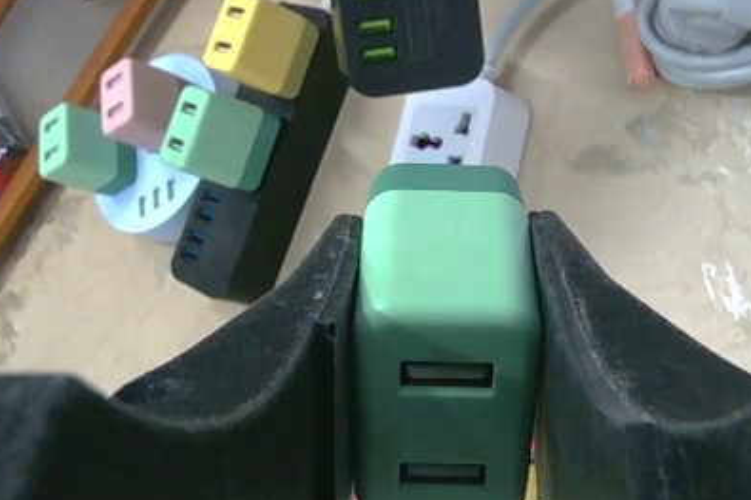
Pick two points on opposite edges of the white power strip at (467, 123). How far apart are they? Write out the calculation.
True size: about 5.8 cm
Opposite edges: (403, 117), (529, 130)
Size in the image = sqrt((529 - 403)^2 + (130 - 117)^2) = 127 px
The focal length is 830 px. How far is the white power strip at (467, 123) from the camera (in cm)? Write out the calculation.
Distance = focal length * true size / size in the image = 830 * 5.8 / 127 = 37.9 cm
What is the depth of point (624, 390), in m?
0.071
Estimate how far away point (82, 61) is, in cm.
57.1
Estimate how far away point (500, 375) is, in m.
0.108
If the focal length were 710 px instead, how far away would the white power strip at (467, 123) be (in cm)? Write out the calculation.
Distance = focal length * true size / size in the image = 710 * 5.8 / 127 = 32.4 cm
